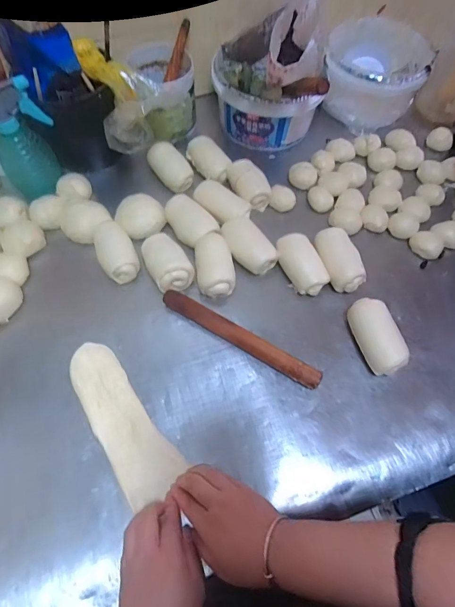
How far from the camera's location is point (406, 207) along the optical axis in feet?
2.109

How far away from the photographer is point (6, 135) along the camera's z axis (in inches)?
22.74

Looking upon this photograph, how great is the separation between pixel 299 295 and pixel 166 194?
1.006 ft

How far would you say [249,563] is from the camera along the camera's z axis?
356 millimetres

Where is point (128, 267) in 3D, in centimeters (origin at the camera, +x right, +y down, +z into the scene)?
(-14.7, -5.3, 55.9)

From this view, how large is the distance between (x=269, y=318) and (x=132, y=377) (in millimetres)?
210

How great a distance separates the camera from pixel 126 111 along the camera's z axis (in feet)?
1.818

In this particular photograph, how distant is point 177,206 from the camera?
61.3 centimetres

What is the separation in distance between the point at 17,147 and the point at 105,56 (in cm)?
20.7

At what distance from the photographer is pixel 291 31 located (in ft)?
2.047

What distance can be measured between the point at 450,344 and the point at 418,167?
13.57 inches

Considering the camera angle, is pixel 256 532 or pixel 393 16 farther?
pixel 393 16

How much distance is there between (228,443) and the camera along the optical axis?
47.7 centimetres

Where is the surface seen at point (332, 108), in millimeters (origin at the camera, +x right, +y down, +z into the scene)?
(205, -380, 739)

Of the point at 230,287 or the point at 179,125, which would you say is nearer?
the point at 230,287

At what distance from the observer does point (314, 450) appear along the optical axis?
1.553 feet

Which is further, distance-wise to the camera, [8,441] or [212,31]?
[212,31]

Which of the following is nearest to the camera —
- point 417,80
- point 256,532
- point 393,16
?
point 256,532

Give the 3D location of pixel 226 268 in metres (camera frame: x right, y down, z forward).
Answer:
(-0.002, -0.052, 0.564)

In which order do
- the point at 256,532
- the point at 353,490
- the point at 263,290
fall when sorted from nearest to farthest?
the point at 256,532, the point at 353,490, the point at 263,290

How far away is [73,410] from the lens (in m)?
0.482

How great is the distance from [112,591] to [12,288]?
0.406 metres

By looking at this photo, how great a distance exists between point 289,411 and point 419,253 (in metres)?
0.345
